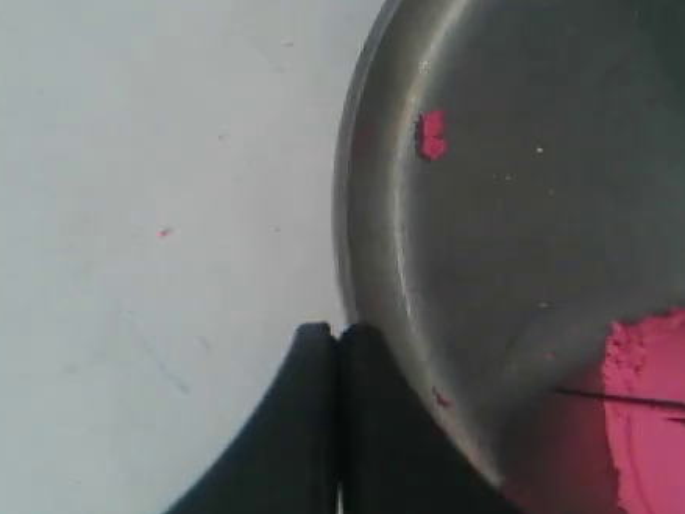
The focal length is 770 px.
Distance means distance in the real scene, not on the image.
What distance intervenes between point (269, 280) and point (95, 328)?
46 mm

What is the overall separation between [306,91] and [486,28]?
58mm

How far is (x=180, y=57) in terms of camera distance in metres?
0.22

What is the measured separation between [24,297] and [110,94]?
61mm

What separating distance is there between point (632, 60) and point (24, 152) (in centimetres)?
18.2

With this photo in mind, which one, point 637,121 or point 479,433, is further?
point 637,121

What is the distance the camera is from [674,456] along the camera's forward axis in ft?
0.61

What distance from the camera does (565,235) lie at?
220 mm

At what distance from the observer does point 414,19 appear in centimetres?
21.9

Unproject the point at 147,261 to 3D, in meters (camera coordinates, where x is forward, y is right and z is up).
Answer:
(0.207, -0.052, -0.001)

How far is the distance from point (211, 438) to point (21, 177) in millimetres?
87

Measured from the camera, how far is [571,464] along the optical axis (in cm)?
20.4

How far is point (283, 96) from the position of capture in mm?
222

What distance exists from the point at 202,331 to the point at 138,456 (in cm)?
3.3

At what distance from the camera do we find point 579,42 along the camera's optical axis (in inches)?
9.19

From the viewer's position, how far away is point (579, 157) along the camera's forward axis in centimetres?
22.5

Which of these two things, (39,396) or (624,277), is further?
(624,277)

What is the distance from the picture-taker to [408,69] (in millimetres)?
218

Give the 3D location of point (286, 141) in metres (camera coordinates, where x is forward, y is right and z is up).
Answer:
(0.218, -0.016, 0.033)

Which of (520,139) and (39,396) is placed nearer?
(39,396)

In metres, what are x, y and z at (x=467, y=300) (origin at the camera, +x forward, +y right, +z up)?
(0.211, 0.034, -0.012)
